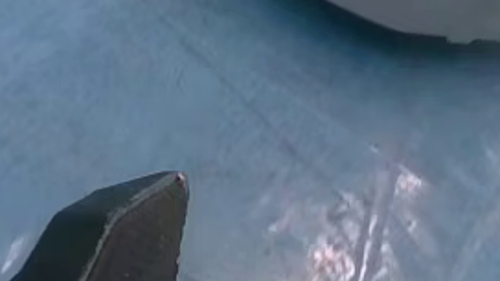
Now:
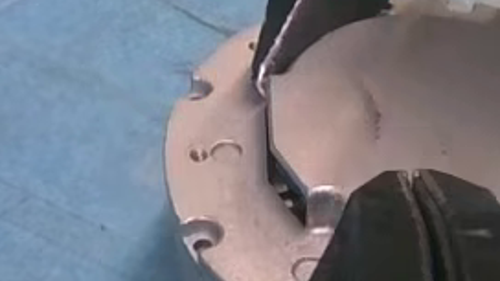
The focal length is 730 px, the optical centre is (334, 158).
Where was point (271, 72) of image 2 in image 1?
out of view
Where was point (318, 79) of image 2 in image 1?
out of view
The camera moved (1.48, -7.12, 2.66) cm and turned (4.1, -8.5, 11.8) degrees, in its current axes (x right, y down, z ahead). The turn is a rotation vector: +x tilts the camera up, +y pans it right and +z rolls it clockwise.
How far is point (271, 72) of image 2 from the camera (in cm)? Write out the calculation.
Same point in image 1: out of view, so can't triangulate
Estimated depth ≈ 12.8 cm
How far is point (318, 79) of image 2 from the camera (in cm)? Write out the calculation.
Same point in image 1: out of view, so can't triangulate
Estimated depth ≈ 12.8 cm
